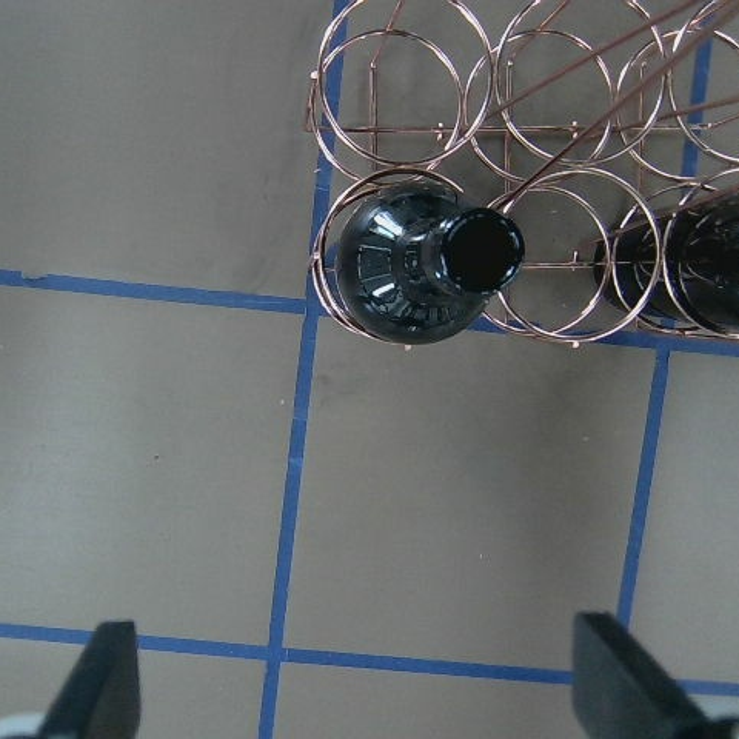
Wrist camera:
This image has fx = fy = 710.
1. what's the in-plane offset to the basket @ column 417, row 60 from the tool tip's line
6.4 centimetres right, 22.7 centimetres up
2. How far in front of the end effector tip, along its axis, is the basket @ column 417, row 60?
Roughly 31.5 centimetres
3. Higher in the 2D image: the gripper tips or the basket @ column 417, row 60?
The basket @ column 417, row 60
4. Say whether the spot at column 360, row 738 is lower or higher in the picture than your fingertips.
Lower
